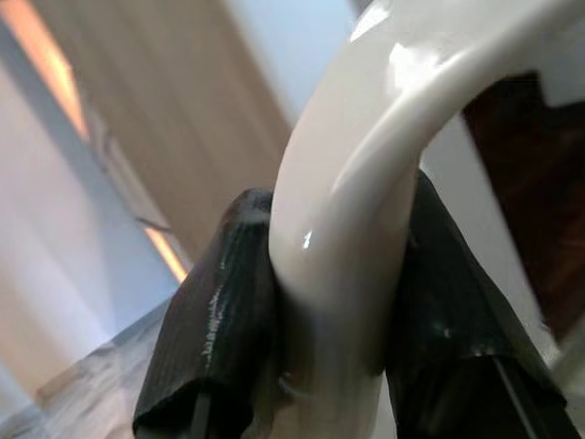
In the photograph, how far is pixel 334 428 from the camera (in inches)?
3.18

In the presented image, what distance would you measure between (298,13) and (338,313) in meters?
0.923

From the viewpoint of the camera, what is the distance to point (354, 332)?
0.065 meters

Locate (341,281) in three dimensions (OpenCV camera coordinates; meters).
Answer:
(0.007, 0.009, 0.060)

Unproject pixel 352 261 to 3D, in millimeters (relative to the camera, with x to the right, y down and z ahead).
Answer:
(8, 6, 58)

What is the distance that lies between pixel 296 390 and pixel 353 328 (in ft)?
0.063

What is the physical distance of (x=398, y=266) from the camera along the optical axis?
6.2 cm

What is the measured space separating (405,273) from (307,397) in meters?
0.030

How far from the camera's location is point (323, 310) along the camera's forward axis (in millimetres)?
63

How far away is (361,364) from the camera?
0.070m

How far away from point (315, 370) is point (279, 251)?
0.023m

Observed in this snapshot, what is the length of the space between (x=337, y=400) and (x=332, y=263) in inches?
1.23

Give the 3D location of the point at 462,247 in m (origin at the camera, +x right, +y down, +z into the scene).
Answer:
(0.028, 0.005, 0.069)

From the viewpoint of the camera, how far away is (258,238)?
0.066 m

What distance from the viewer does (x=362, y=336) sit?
66 millimetres

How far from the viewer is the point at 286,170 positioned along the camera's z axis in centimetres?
6.4

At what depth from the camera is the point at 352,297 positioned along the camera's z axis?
0.062 meters
